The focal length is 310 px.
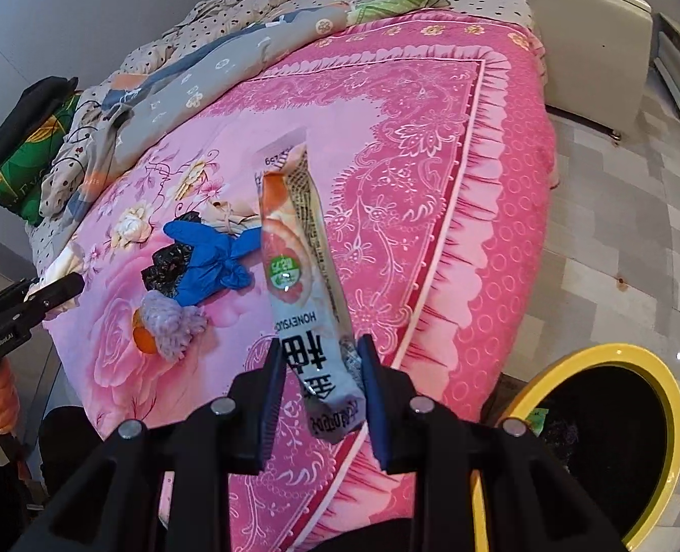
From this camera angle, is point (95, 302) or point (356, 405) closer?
point (356, 405)

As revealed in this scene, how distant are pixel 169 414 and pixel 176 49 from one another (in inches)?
59.28

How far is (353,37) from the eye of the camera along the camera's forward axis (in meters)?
0.538

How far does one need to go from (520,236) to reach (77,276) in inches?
15.35

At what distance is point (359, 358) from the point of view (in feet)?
0.379

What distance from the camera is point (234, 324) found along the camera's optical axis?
28.9cm

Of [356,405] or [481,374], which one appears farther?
[481,374]

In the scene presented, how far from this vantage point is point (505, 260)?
0.830ft

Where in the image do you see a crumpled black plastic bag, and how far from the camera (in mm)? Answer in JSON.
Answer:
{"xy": [168, 270], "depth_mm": 348}

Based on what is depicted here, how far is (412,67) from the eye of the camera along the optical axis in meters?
0.399

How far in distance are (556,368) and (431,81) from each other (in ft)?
1.275

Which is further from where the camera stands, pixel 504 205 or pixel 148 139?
pixel 148 139

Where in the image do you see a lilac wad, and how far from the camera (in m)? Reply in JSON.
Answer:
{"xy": [168, 326], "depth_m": 0.248}

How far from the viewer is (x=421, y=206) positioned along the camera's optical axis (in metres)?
0.284

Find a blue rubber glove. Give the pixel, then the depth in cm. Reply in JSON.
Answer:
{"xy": [211, 260], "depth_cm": 29.6}

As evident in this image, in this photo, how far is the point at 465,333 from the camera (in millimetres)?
232

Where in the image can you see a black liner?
[624,437]

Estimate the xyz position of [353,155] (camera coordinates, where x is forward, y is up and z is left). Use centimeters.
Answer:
(35.0, 14.3, -1.7)

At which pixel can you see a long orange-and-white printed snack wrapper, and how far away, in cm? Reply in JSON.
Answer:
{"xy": [300, 275], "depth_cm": 11.8}

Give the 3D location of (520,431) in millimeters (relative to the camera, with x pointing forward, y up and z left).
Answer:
(66, -42, -49)

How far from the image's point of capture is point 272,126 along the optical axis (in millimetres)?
453

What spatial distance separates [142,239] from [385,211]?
14.98 inches
